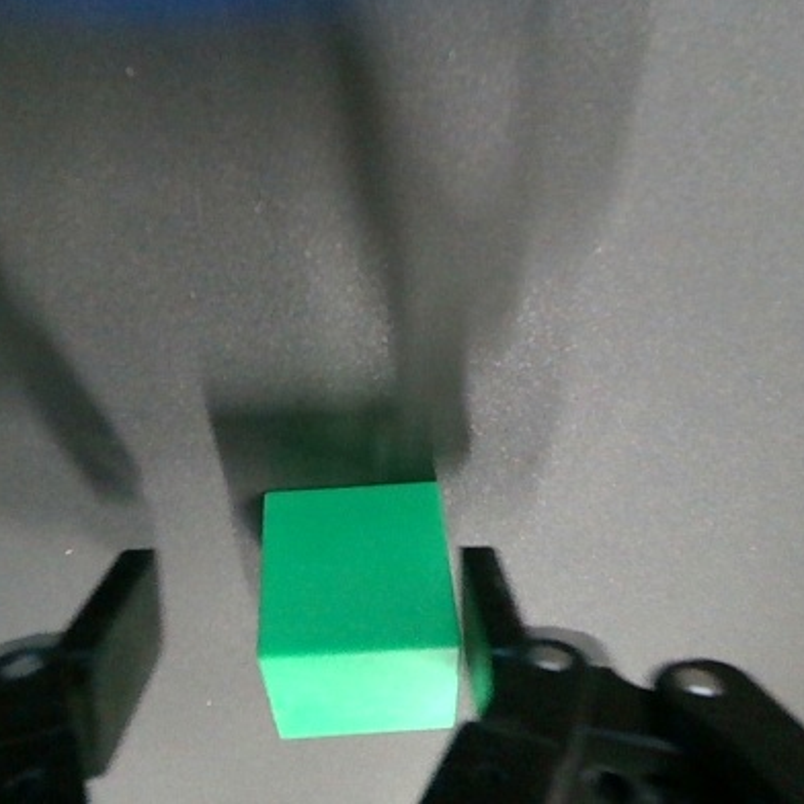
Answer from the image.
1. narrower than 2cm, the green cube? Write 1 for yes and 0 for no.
0
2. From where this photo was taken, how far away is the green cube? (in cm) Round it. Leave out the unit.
14
